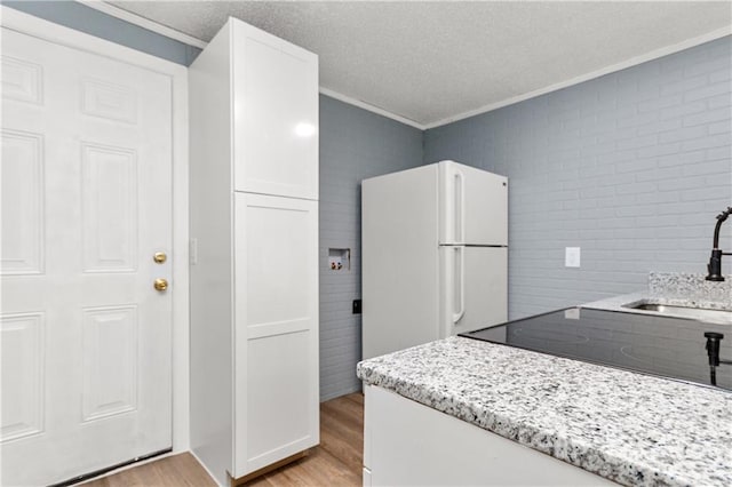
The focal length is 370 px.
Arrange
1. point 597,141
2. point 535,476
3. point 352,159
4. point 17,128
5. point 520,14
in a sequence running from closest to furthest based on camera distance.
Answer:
point 535,476 < point 17,128 < point 520,14 < point 597,141 < point 352,159

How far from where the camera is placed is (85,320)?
1713mm

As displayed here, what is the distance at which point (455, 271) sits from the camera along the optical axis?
2.37 metres

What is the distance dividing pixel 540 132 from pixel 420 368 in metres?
2.50

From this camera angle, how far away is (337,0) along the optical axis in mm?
1729

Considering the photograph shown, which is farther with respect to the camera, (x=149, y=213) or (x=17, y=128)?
(x=149, y=213)

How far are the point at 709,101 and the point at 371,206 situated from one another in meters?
2.03

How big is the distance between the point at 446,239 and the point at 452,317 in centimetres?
49

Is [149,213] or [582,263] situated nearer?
[149,213]

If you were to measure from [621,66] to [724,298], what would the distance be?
1442 millimetres

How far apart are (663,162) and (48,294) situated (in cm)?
321

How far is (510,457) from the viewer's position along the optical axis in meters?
0.52

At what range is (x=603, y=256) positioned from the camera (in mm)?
2342

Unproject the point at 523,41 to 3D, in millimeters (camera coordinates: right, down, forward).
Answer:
(874, -1122, 2070)

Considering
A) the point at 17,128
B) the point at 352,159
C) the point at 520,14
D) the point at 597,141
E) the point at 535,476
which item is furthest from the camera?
the point at 352,159

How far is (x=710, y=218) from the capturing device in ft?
6.49

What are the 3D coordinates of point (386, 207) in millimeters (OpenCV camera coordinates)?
(144, -258, 2672)

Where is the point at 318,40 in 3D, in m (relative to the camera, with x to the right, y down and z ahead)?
(-0.26, -1.13, 2.06)

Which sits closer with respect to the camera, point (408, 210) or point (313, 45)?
point (313, 45)

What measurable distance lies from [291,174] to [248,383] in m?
1.00

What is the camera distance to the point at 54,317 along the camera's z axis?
1635mm

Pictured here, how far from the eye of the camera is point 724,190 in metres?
1.94

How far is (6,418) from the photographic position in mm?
1521
